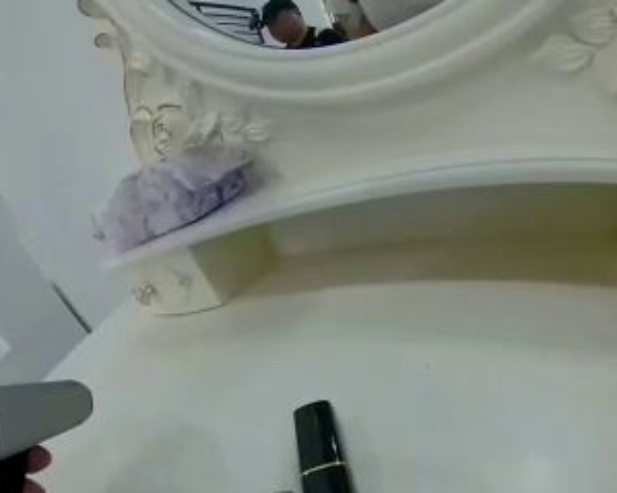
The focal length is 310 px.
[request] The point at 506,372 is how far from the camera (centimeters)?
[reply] The depth is 13.1 centimeters.
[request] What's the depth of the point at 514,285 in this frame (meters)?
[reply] About 0.192 meters.
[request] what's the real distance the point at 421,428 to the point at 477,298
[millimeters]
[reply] Approximately 110 millimeters.
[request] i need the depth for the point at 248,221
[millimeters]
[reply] The camera is 236 millimeters from the point at 248,221.
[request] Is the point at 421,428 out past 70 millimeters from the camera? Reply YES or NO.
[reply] YES
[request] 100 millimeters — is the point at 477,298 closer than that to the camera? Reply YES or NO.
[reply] NO
